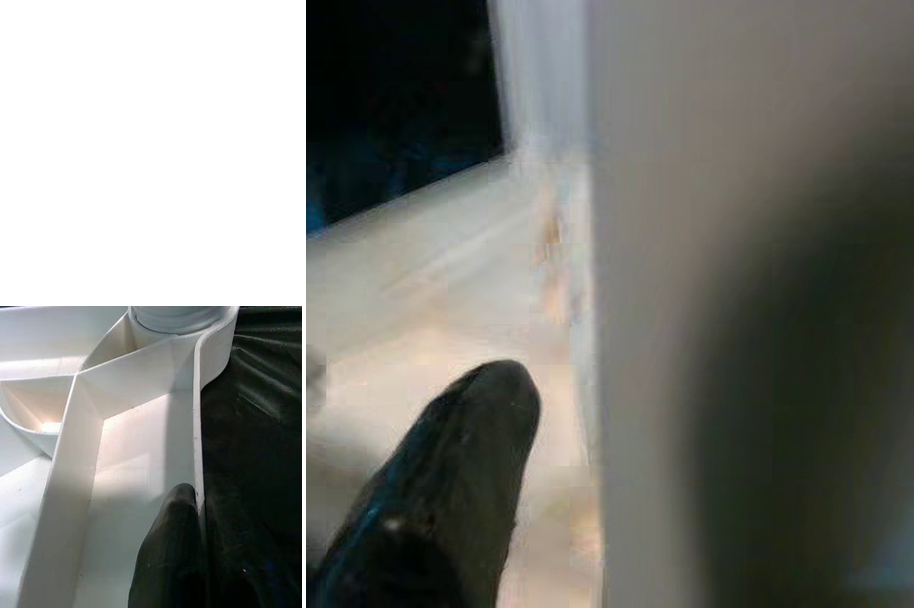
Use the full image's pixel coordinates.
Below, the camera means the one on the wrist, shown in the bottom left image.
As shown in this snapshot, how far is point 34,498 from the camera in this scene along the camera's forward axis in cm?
14.1

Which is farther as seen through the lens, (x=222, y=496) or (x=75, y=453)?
(x=75, y=453)

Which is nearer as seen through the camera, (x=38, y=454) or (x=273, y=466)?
(x=273, y=466)

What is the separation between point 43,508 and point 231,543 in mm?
70

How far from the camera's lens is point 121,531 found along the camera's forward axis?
0.115 m

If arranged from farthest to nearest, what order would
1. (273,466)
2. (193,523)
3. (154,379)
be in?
(154,379)
(273,466)
(193,523)

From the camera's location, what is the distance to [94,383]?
0.457 feet

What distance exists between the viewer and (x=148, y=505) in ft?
0.388

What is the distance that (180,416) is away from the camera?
14.0 centimetres

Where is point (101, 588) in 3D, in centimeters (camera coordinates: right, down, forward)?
(-2.0, 5.4, 10.5)

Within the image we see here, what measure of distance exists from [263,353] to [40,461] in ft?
0.463

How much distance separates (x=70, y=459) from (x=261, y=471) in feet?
0.286

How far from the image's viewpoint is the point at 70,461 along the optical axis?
0.121 meters

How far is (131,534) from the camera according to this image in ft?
0.371

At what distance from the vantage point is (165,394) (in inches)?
5.91

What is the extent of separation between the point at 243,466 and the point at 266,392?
0.055m

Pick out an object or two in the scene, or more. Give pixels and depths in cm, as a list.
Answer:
- rim wall (196,431): 10.1 cm

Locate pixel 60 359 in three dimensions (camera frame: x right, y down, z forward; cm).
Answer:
(-7.0, -7.5, 19.9)
